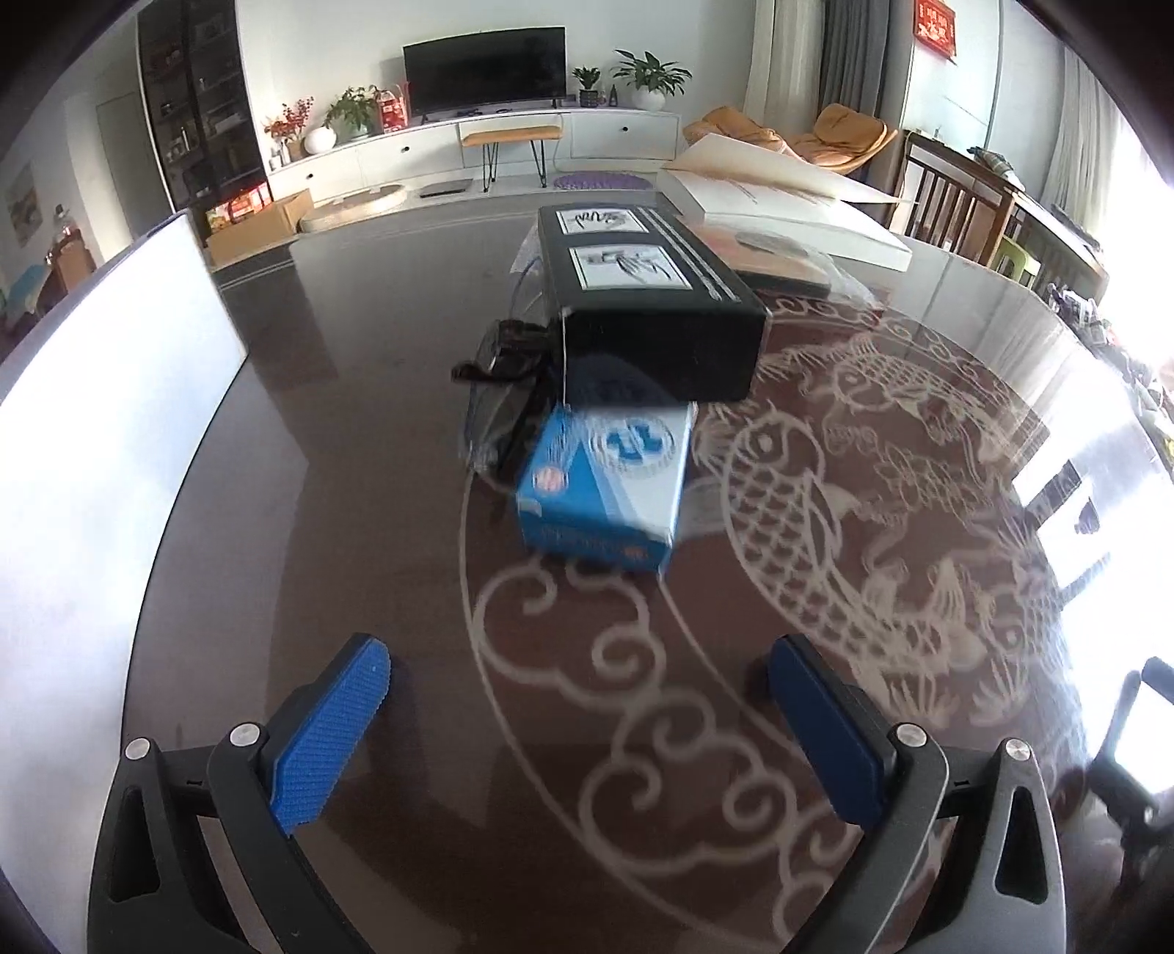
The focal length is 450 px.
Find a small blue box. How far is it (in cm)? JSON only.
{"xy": [606, 485], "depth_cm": 11.5}
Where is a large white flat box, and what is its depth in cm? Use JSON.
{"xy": [793, 213], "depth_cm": 26.3}
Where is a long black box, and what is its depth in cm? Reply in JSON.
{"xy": [646, 301], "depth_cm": 10.3}
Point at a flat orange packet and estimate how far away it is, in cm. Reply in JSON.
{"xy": [771, 250], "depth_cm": 23.9}
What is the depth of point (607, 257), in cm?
11.9
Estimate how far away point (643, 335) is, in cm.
10.8
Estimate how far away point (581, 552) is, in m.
0.12
